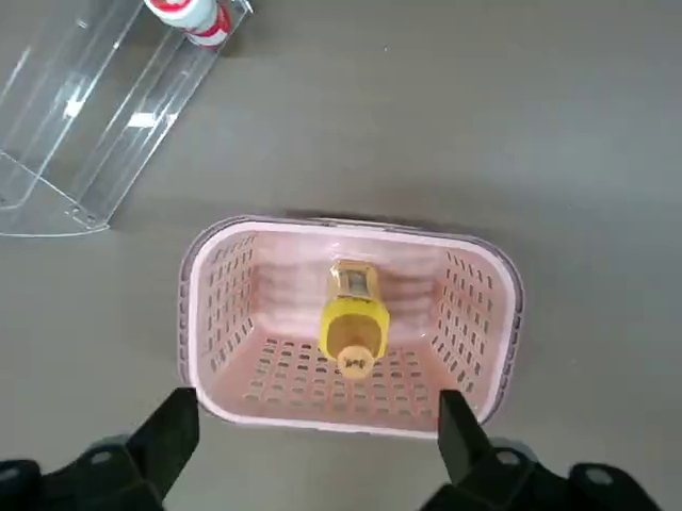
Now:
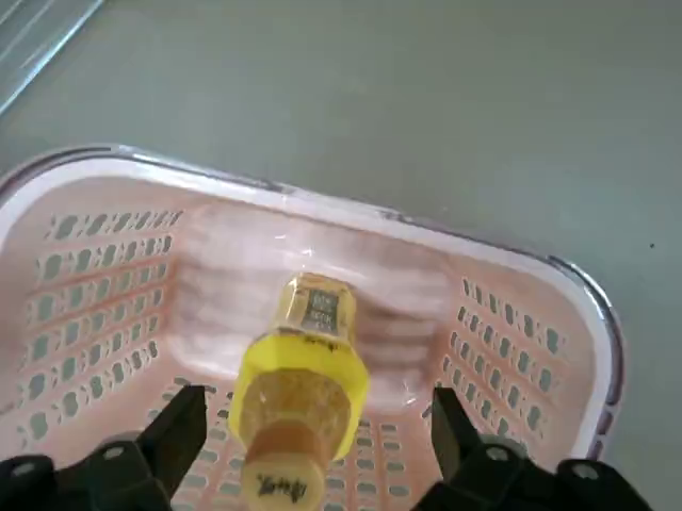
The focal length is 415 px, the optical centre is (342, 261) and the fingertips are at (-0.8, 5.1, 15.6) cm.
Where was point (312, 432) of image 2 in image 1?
[364, 339]
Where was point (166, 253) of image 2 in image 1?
[251, 260]
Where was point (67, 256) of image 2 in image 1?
[215, 271]
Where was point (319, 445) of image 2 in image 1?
[368, 344]
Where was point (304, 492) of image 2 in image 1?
[365, 364]
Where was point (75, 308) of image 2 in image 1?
[219, 300]
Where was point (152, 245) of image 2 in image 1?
[244, 256]
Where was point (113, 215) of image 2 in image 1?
[231, 245]
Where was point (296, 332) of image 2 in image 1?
[348, 296]
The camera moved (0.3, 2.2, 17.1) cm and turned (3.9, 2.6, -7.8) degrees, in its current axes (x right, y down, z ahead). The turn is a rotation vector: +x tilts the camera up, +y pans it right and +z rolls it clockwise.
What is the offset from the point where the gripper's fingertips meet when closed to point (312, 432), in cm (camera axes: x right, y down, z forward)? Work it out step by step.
In image 1: (364, 339)
Lens distortion: small
Without the rotation = (364, 339) rotated by (-3.9, -2.6, 7.8) degrees = (333, 370)
Parallax in y = 370 − 432 = -62 px
Pixels from centre = 370 − 261 = 109 px
Depth = (focal length × move down − pixels from centre × move ahead) ÷ parallax = (415 × 2.2 − 109 × 17.1) ÷ (-62) = (913 − 1863.9) ÷ (-62) = -950.9 ÷ (-62) = 15.3 cm
Right of the camera = (x − centre x) × depth ÷ focal length = (312 − 342) × 15.3 ÷ 415 = -1.1 cm
Down from the camera = (y − centre y) × depth ÷ focal length = (432 − 261) × 15.3 ÷ 415 = 6.3 cm
From the fingertips = (right, down, depth) − fingertips = (-1.1, 6.3, 15.3) − (-0.8, 5.1, 15.6) = (-0.3, 1.2, -0.3) cm
Would closing now pinch that exact spot? maybe
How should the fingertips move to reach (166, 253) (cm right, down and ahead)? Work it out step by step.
In image 1: (251, 260)
Lens distortion: small
Without the rotation = (251, 260) rotated by (-3.9, -2.6, 7.8) degrees = (230, 275)
Parallax in x = 230 − 166 = 64 px
Pixels from centre = 230 − 342 = -112 px
Depth = (focal length × move right − pixels from centre × move ahead) ÷ parallax = (415 × 0.3 − (-112) × 17.1) ÷ 64 = (124.5 − (-1915.2)) ÷ 64 = 2039.7 ÷ 64 = 31.9 cm
Right of the camera = (x − centre x) × depth ÷ focal length = (166 − 342) × 31.9 ÷ 415 = -13.5 cm
Down from the camera = (y − centre y) × depth ÷ focal length = (253 − 261) × 31.9 ÷ 415 = -0.6 cm
From the fingertips = (right, down, depth) − fingertips = (-13.5, -0.6, 31.9) − (-0.8, 5.1, 15.6) = (-12.7, -5.7, 16.3) cm
Would closing now pinch that exact spot? no
